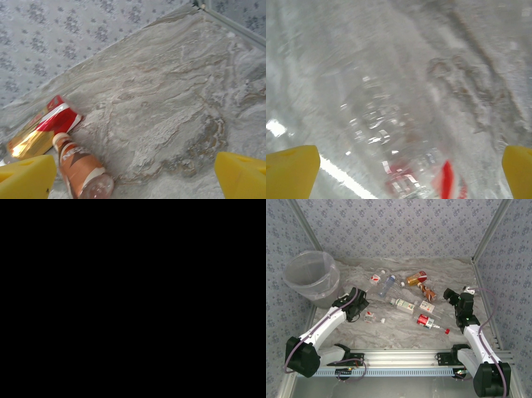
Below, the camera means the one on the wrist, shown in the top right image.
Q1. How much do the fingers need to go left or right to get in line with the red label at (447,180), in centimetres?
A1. Right 3.3 centimetres

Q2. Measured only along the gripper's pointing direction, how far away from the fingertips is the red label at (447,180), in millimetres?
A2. Around 42 millimetres

